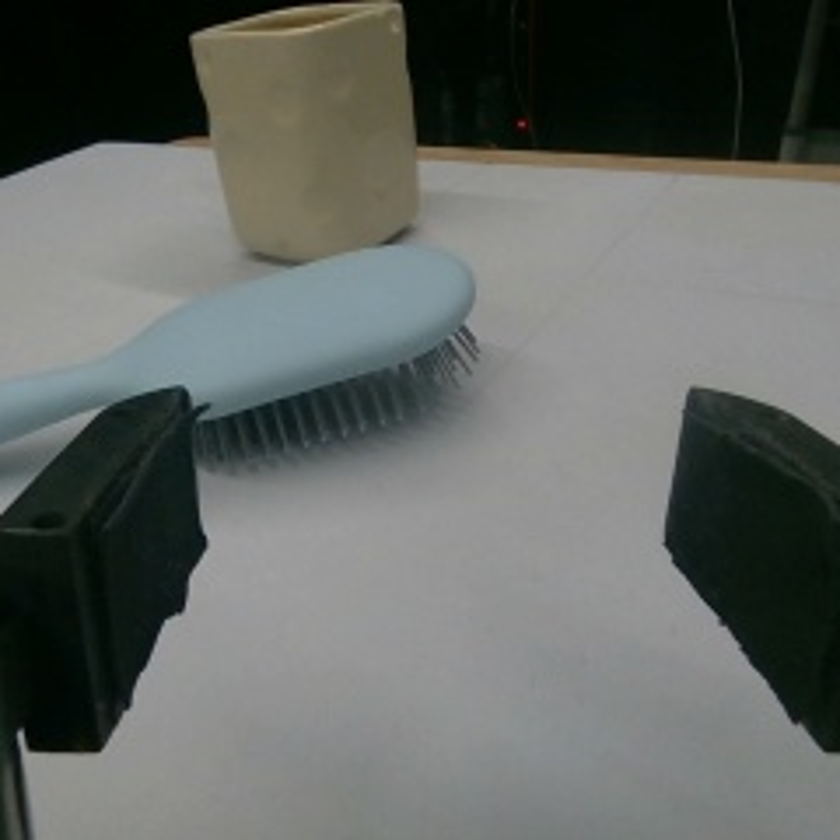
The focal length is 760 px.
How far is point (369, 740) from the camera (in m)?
0.16
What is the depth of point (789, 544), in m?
0.08
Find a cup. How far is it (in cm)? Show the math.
Location: (309, 124)
Edge pixels: (215, 149), (412, 116)
Size in the image = sqrt((412 - 215)^2 + (149 - 116)^2) = 200 px
True size ≈ 9.4 cm
Distance from the camera = focal length * true size / size in the image = 760 * 9.4 / 200 = 35.7 cm
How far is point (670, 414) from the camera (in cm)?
23.7
